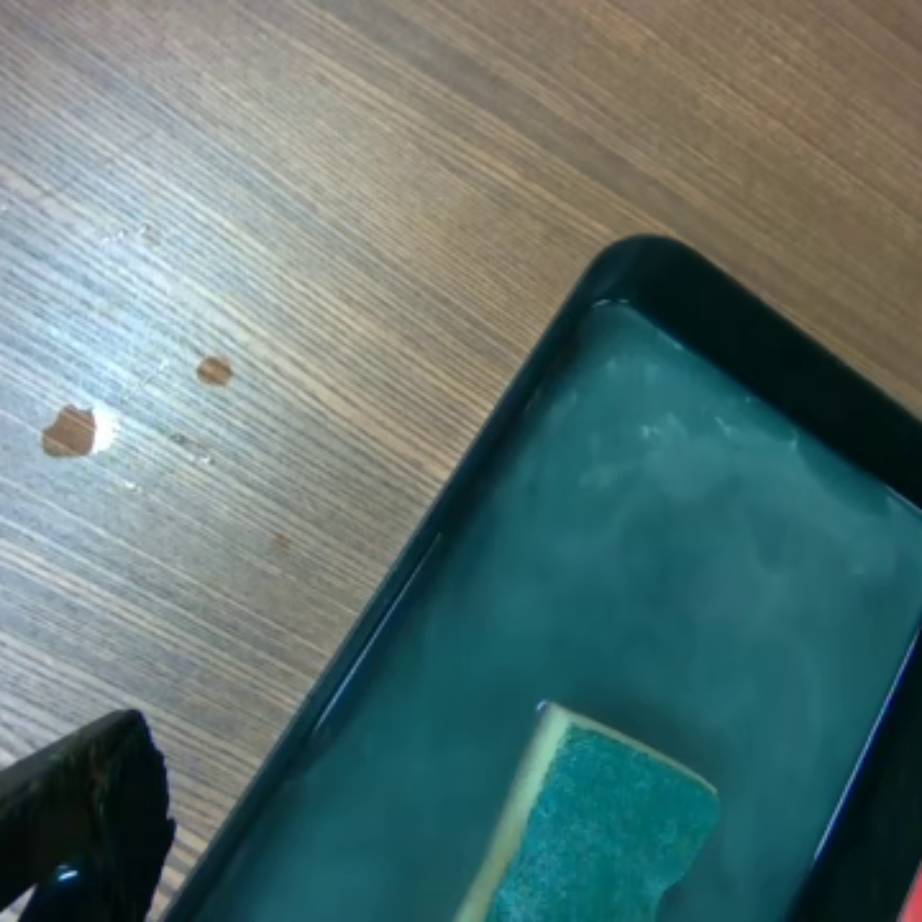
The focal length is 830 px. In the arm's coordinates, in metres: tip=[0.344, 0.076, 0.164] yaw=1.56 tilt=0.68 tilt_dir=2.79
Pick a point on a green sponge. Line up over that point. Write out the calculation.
Green sponge: pixel (608, 820)
Going straight down, the gripper lands at: (428, 664)
Error right in the picture ≈ 0.050 m
Error up in the picture ≈ -0.043 m
Picture right, in the arm's axes = (cos(yaw), sin(yaw)) = (cos(1.56), sin(1.56)) = (0.011, 1.000)
Picture up, in the arm's axes = (-sin(yaw), cos(yaw)) = (-1.000, 0.011)
Move = error right * picture right + error up * picture up = 0.050 * (0.011, 1.000) + (-0.043) * (-1.000, 0.011) = (0.044, 0.050) m
New position = tip + move = (0.344, 0.076) + (0.044, 0.050) = (0.388, 0.126) m
Distance to move = sqrt(0.044^2 + 0.050^2) = 0.067 m
Lined up already (within 0.02 m)? 0.067 >= 0.02, so no
